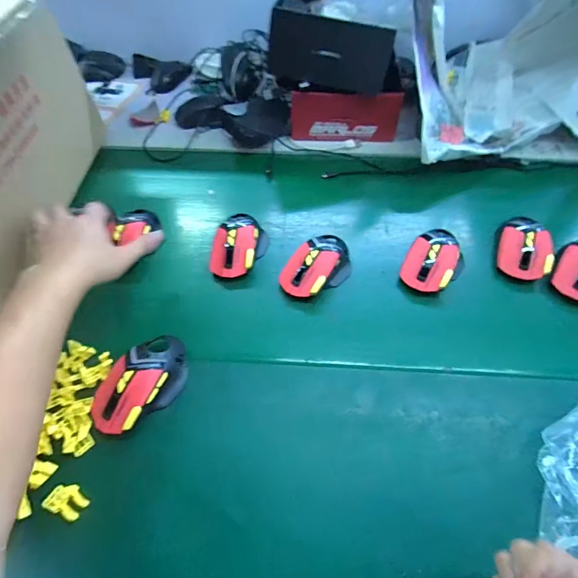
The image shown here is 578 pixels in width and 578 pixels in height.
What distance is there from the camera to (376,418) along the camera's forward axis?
0.407 metres

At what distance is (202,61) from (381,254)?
0.594 m

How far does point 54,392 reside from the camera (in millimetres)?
401

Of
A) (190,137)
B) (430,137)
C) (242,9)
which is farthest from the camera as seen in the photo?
(242,9)

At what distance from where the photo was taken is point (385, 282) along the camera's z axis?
0.500 metres

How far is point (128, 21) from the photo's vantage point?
2.552 feet

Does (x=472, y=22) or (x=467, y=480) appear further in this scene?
(x=472, y=22)

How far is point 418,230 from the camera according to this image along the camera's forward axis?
55.0cm

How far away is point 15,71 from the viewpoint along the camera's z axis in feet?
1.509

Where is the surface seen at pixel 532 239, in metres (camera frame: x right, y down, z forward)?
(0.332, -0.067, 0.500)

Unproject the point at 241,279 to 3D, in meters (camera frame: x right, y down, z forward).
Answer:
(-0.066, -0.013, 0.511)

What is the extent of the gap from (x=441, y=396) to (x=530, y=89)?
64.6 cm

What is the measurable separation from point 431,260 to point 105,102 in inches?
28.03

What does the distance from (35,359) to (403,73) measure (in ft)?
2.321

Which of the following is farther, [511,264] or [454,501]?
[511,264]

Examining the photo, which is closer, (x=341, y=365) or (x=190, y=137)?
(x=341, y=365)

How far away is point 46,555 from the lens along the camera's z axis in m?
0.334

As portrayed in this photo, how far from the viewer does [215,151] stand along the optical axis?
2.168 feet

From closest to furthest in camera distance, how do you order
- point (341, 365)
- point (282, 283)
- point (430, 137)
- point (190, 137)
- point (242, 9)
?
point (341, 365), point (282, 283), point (430, 137), point (190, 137), point (242, 9)

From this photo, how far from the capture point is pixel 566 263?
488 millimetres

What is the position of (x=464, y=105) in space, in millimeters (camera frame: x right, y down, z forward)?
(328, -343, 686)

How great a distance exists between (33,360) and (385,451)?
1.133ft

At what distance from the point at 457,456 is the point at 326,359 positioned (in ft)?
0.569
